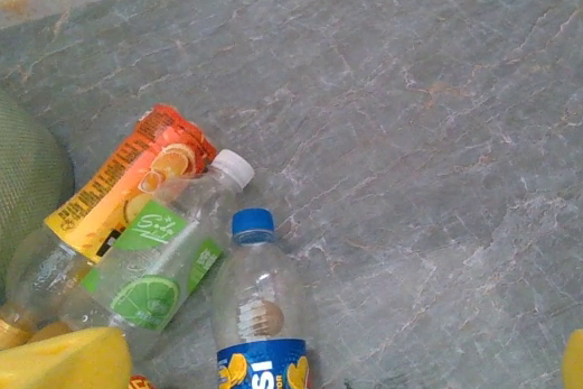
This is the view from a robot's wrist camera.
how far till the fingertips are even with the green-labelled bottle at (150, 268)

Approximately 16.8 cm.

remaining fingertip advance to the blue Pepsi bottle at (262, 345)?

Approximately 12.3 cm.

Operator check: the orange-labelled bottle at (121, 184) left or right of TCP?

Left.

How far is the green-labelled bottle at (150, 268) displaced sideways from the gripper fingers?

13.0 cm left.

Operator check: the blue Pepsi bottle at (262, 345) left or right of TCP?

Left.

Can you tell how far the orange-labelled bottle at (121, 184) is from the camera?

Approximately 32.0 cm.

